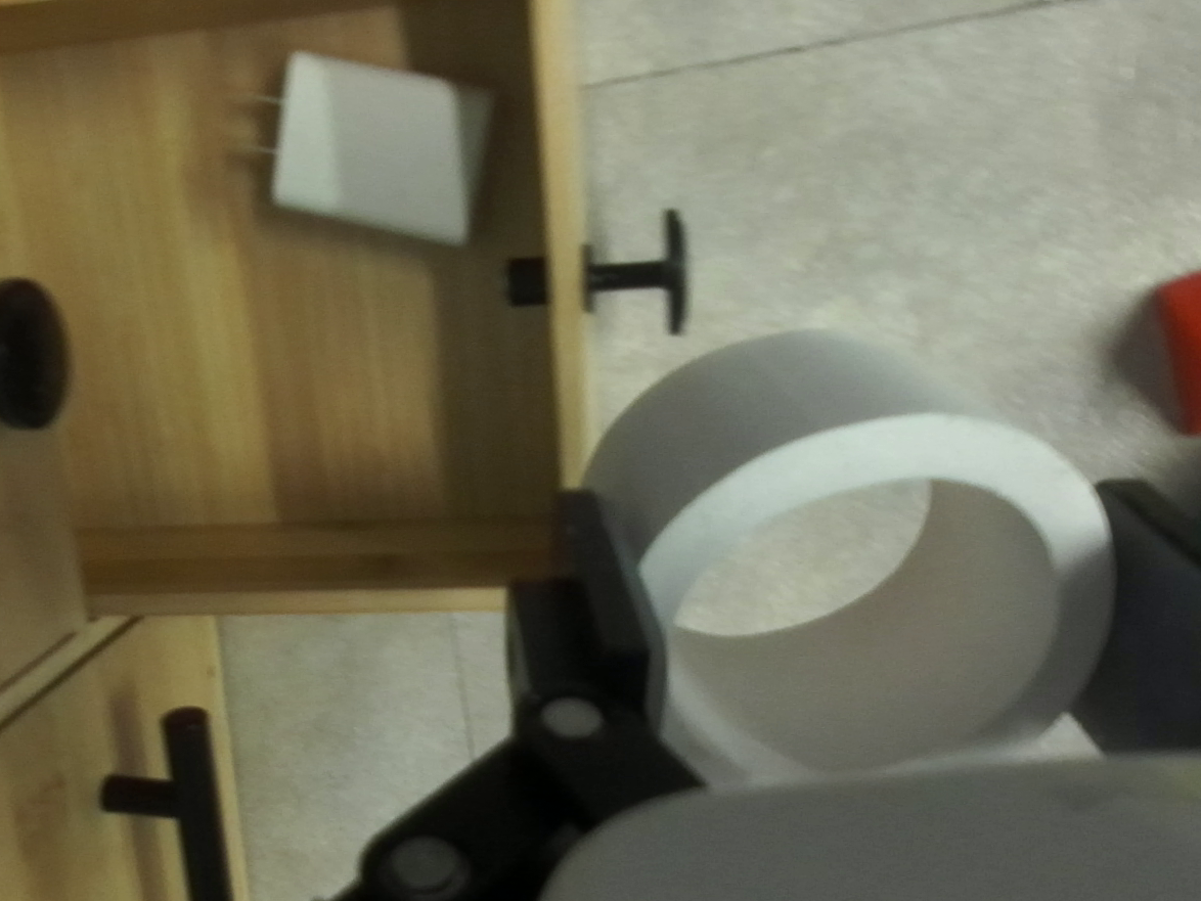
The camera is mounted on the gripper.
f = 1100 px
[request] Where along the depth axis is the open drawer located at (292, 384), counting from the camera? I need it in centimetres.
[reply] Approximately 32.4 centimetres.
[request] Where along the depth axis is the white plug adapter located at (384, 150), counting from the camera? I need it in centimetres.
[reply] Approximately 27.9 centimetres.
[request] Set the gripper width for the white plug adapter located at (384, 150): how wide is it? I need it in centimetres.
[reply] Approximately 5.2 centimetres.
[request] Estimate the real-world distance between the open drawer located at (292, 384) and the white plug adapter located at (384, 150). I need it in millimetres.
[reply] ~75 millimetres
